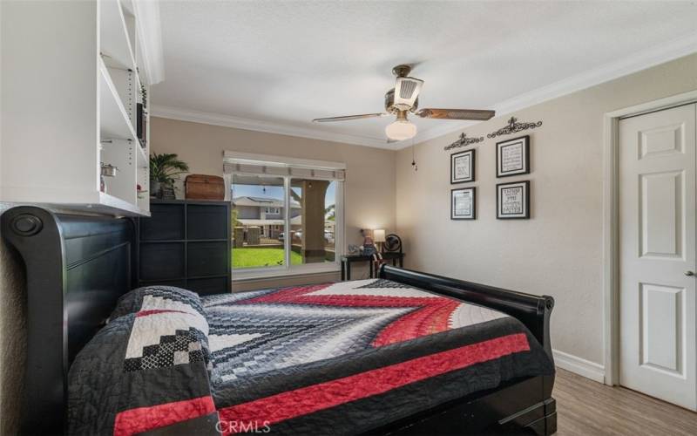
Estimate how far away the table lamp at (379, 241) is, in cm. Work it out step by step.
Endpoints: (379, 228), (379, 251)
Actual size ≈ 32.7 cm
Size in the image = 251 - 228 = 23 px
Focal length ≈ 320 px
Depth = focal length * actual size / size in the image = 320 * 32.7 / 23 = 455.0 cm
